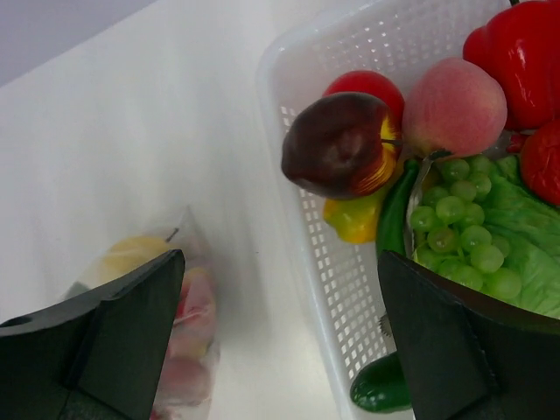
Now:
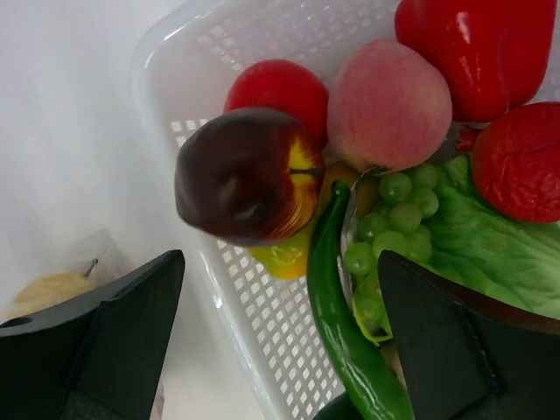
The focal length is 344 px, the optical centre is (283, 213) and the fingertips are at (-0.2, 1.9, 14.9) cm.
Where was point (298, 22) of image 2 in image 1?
[388, 42]
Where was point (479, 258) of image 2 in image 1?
[523, 231]
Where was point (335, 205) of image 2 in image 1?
[407, 175]
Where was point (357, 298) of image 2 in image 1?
[418, 252]
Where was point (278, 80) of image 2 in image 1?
[367, 83]
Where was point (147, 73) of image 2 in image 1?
[271, 68]
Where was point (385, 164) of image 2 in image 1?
[450, 149]
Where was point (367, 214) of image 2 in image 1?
[431, 188]
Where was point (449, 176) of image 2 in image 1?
[500, 169]
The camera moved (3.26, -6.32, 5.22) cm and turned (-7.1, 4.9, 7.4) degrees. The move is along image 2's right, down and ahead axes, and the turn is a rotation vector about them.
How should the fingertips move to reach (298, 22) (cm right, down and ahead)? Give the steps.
In image 1: (388, 42)
Lens distortion: small
Without the rotation = (388, 42) rotated by (7.1, -4.9, -7.4) degrees = (337, -22)
Disparity in y = -22 - 22 = -44 px
Pixels from centre = -22 - 213 = -235 px
Depth = (focal length * move down - pixels from centre * move ahead) / disparity = (344 * (-6.32) - (-235) * 5.22) / (-44) = (-2174.08 - (-1226.7)) / (-44) = -947.38 / (-44) = 21.5 cm
Right of the camera = (x - centre x) * depth / focal length = (298 - 283) * 21.5 / 344 = 0.9 cm
Down from the camera = (y - centre y) * depth / focal length = (22 - 213) * 21.5 / 344 = -11.9 cm
From the fingertips = (right, down, depth) - fingertips = (0.9, -11.9, 21.5) - (-0.2, 1.9, 14.9) = (1.1, -13.8, 6.6) cm
Between the fingers? no
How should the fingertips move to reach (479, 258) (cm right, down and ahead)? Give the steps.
In image 1: (523, 231)
Lens distortion: small
Without the rotation = (523, 231) rotated by (7.1, -4.9, -7.4) degrees = (481, 161)
Disparity in y = 161 - 258 = -97 px
Pixels from centre = 161 - 213 = -52 px
Depth = (focal length * move down - pixels from centre * move ahead) / disparity = (344 * (-6.32) - (-52) * 5.22) / (-97) = (-2174.08 - (-271.44)) / (-97) = -1902.64 / (-97) = 19.6 cm
Right of the camera = (x - centre x) * depth / focal length = (479 - 283) * 19.6 / 344 = 11.2 cm
Down from the camera = (y - centre y) * depth / focal length = (258 - 213) * 19.6 / 344 = 2.6 cm
From the fingertips = (right, down, depth) - fingertips = (11.2, 2.6, 19.6) - (-0.2, 1.9, 14.9) = (11.4, 0.7, 4.7) cm
Between the fingers? no
